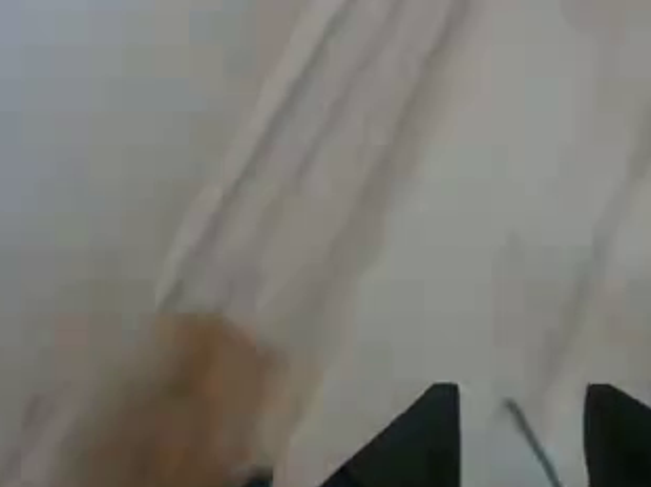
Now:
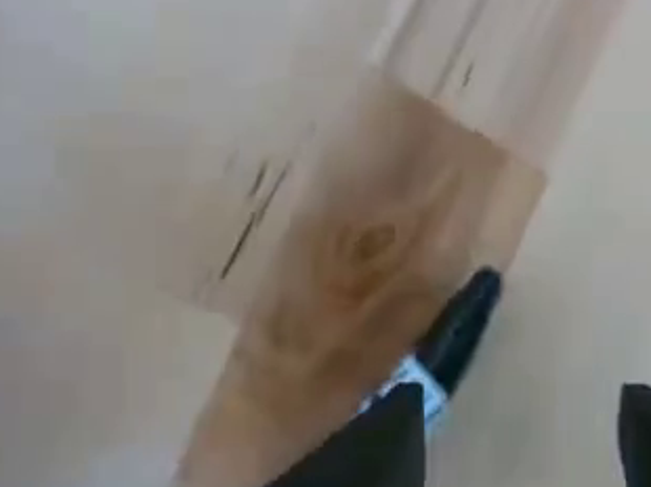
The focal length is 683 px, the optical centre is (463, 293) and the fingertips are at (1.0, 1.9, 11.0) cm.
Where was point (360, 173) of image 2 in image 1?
[138, 389]
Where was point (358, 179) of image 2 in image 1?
[135, 395]
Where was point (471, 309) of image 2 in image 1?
out of view
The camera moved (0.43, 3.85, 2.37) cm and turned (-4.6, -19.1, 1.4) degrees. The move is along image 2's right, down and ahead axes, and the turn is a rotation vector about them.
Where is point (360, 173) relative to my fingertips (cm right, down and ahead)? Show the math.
Match in image 1: (138, 389)
Lens distortion: small
With the camera's turn undone = (138, 389) rotated by (4.6, 19.1, -1.4) degrees = (390, 331)
Parallax in y = 331 − 173 = 158 px
Pixels from centre = 331 − 293 = 38 px
Depth = (focal length × move down − pixels from centre × move ahead) ÷ parallax = (683 × 3.85 − 38 × 2.37) ÷ 158 = (2629.55 − 90.06) ÷ 158 = 2539.49 ÷ 158 = 16.1 cm
Right of the camera = (x − centre x) × depth ÷ focal length = (360 − 463) × 16.1 ÷ 683 = -2.4 cm
Down from the camera = (y − centre y) × depth ÷ focal length = (173 − 293) × 16.1 ÷ 683 = -2.8 cm
Offset = (right, down, depth) − fingertips = (-2.4, -2.8, 16.1) − (1.0, 1.9, 11.0) = (-3.4, -4.7, 5.1) cm
If I closed now, would that point be between the fingertips? no
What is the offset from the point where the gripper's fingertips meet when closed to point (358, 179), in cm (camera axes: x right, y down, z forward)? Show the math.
Match in image 1: (135, 395)
Lens distortion: small
With the camera's turn undone = (135, 395) rotated by (4.6, 19.1, -1.4) degrees = (388, 337)
Parallax in y = 337 − 179 = 158 px
Pixels from centre = 337 − 293 = 44 px
Depth = (focal length × move down − pixels from centre × move ahead) ÷ parallax = (683 × 3.85 − 44 × 2.37) ÷ 158 = (2629.55 − 104.28) ÷ 158 = 2525.27 ÷ 158 = 16.0 cm
Right of the camera = (x − centre x) × depth ÷ focal length = (358 − 463) × 16.0 ÷ 683 = -2.5 cm
Down from the camera = (y − centre y) × depth ÷ focal length = (179 − 293) × 16.0 ÷ 683 = -2.7 cm
Offset = (right, down, depth) − fingertips = (-2.5, -2.7, 16.0) − (1.0, 1.9, 11.0) = (-3.5, -4.6, 5.0) cm
If I closed now, would that point be between the fingertips? no
